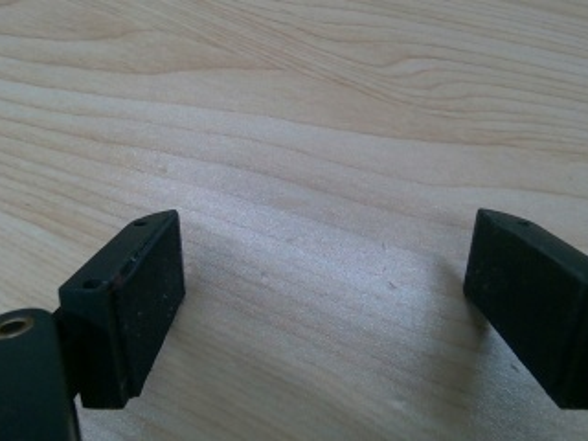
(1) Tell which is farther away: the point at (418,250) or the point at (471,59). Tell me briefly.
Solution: That's the point at (471,59).
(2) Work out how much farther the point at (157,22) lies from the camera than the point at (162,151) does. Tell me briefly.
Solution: 2.8 cm behind.
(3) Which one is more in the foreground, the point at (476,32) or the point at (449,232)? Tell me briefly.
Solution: Pretty sure it's the point at (449,232).
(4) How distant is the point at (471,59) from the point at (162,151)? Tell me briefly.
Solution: Looks like 11.3 cm.
